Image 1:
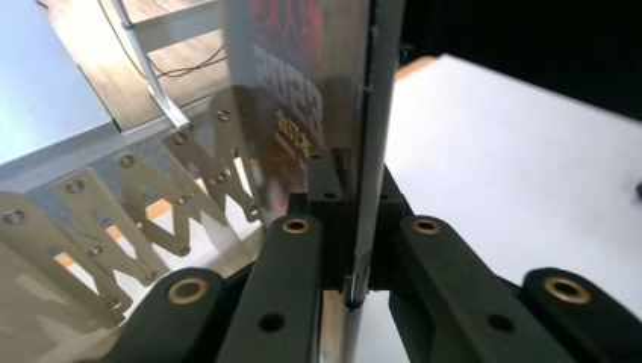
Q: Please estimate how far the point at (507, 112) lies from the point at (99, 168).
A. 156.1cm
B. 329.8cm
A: A. 156.1cm
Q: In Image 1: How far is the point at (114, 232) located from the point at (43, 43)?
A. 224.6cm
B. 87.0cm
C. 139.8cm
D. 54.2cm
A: C. 139.8cm
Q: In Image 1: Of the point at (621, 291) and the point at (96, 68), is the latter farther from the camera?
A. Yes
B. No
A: A. Yes
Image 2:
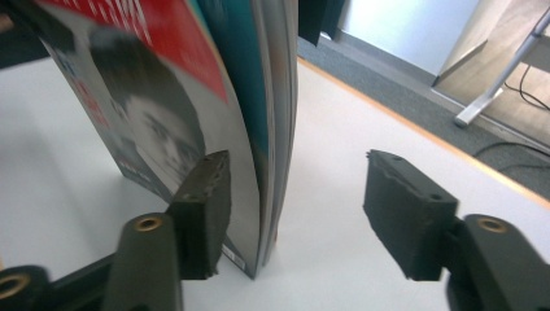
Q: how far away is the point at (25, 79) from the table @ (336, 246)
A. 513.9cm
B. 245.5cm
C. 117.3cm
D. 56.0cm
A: D. 56.0cm
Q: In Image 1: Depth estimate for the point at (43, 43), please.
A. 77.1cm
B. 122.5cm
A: B. 122.5cm
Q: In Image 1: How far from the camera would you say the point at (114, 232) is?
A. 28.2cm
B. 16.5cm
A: A. 28.2cm
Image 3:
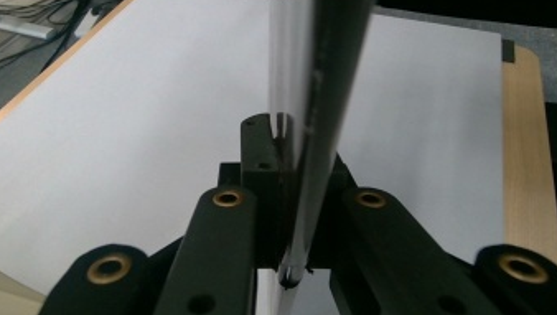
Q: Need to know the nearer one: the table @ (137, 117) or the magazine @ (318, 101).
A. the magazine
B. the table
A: A. the magazine
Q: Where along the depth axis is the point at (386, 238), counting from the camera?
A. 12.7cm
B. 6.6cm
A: B. 6.6cm
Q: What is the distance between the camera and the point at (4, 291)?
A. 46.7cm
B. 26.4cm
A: B. 26.4cm
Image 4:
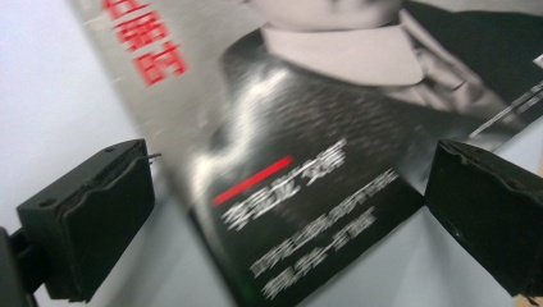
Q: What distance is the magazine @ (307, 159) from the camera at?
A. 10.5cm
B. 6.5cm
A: A. 10.5cm
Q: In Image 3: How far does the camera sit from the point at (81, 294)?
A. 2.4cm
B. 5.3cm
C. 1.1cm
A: B. 5.3cm
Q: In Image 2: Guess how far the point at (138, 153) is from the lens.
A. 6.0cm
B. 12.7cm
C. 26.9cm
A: C. 26.9cm
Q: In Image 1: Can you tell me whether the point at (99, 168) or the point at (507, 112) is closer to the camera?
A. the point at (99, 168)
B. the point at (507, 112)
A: B. the point at (507, 112)
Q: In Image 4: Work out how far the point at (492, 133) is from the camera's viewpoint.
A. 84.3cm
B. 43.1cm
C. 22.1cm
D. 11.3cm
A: D. 11.3cm
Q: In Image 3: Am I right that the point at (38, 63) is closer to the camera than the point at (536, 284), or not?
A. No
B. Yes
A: A. No
